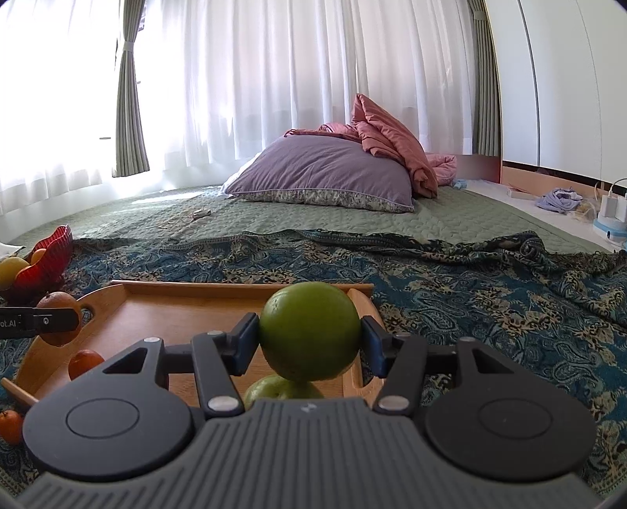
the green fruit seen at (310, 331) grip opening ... 4.2 centimetres
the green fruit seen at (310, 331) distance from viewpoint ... 10.9 centimetres
